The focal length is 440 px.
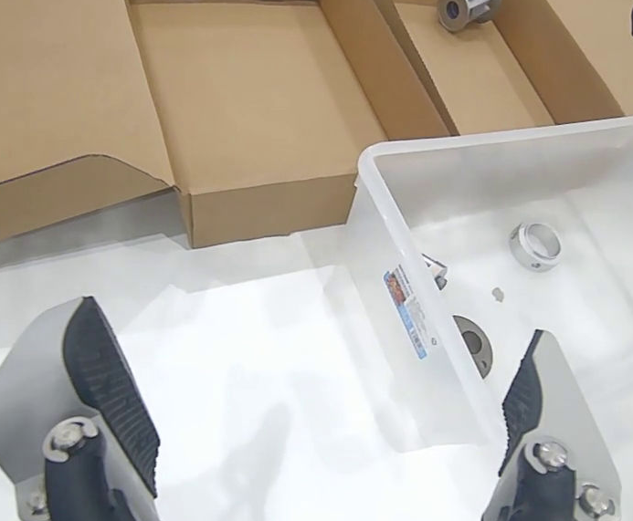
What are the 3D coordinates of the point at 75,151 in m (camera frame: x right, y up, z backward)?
(-0.156, 0.071, -0.282)

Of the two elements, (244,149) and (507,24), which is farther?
(507,24)

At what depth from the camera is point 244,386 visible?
0.936 feet

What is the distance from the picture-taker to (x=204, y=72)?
41.4cm

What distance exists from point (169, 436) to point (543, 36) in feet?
1.84

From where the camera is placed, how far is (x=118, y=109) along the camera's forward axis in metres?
0.30

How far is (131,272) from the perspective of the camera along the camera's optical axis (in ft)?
1.01

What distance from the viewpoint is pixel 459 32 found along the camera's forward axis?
554mm

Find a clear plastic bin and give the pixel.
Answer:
(503, 139)

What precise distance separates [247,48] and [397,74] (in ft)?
0.49

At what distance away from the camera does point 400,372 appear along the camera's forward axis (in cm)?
30.4

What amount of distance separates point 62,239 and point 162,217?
0.07 meters

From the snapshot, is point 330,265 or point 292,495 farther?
point 330,265

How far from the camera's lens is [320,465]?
272 millimetres

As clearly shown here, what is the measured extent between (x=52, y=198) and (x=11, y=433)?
0.20m

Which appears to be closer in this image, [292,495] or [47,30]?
[292,495]

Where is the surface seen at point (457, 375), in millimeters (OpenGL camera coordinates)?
(74, -61, -229)

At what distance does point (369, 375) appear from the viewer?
311 mm
